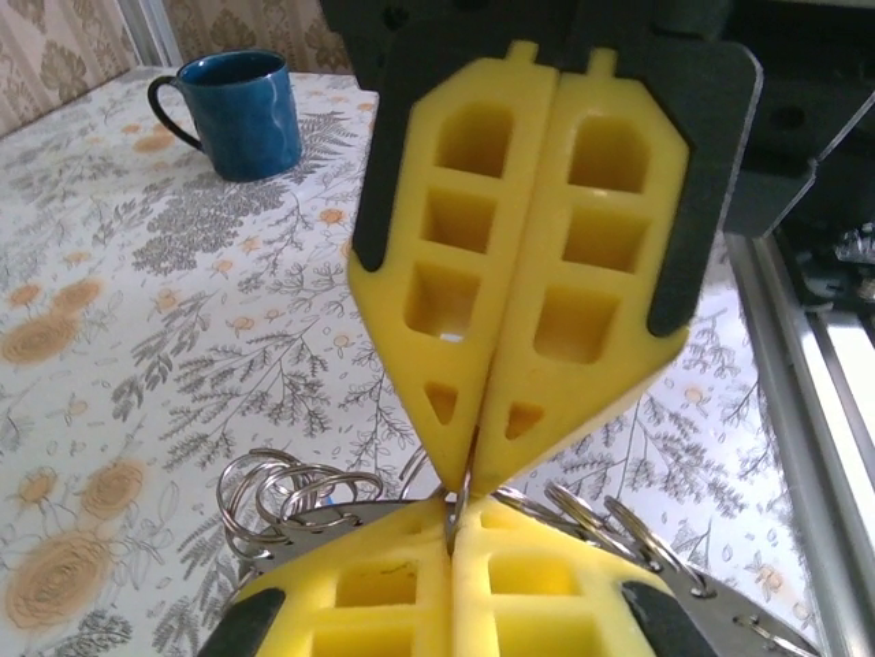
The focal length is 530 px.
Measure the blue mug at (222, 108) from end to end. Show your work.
Physical size ≈ 11.1 cm
Endpoints: (212, 54), (237, 181)
Apparent size = √((237 - 212)² + (181 - 54)²) = 129 px
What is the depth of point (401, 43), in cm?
8.1
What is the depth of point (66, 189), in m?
0.473
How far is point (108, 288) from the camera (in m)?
0.369
